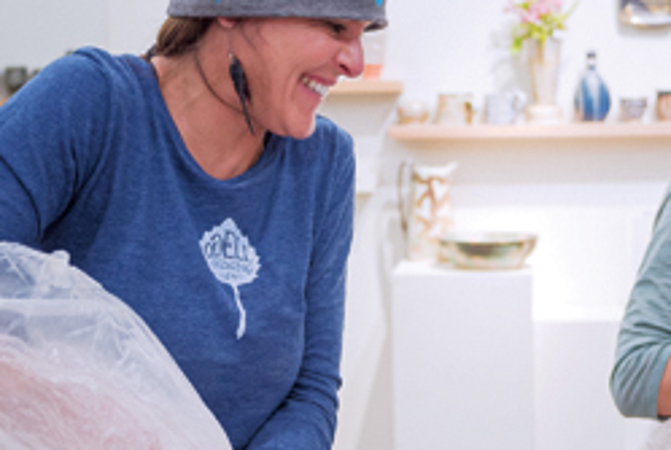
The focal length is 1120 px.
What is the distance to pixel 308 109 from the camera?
4.25 ft

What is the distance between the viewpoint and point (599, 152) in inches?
156

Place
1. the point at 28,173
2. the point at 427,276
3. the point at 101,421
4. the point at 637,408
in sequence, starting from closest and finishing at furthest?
the point at 101,421 < the point at 28,173 < the point at 637,408 < the point at 427,276

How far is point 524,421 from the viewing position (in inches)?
140

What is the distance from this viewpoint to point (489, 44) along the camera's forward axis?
158 inches

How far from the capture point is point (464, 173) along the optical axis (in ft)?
13.3

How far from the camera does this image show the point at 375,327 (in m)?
4.09

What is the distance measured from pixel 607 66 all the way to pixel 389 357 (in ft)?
4.31

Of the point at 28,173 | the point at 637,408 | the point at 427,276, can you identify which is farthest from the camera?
the point at 427,276

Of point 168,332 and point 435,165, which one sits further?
point 435,165

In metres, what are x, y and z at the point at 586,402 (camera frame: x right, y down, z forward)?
(0.84, 0.59, 3.66)

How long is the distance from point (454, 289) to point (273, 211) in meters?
2.29

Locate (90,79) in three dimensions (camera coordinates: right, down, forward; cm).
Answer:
(-26, -15, 126)

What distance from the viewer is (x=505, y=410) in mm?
3566

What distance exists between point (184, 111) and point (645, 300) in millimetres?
667

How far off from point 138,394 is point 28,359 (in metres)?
0.08

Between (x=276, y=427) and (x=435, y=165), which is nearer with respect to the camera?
(x=276, y=427)

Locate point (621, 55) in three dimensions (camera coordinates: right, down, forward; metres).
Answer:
(1.02, -0.61, 3.97)

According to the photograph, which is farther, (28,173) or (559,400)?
(559,400)

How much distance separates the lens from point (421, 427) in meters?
3.64

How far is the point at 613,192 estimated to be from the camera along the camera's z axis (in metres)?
3.98

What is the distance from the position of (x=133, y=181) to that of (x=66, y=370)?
0.44 metres

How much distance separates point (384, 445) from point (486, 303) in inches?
32.3
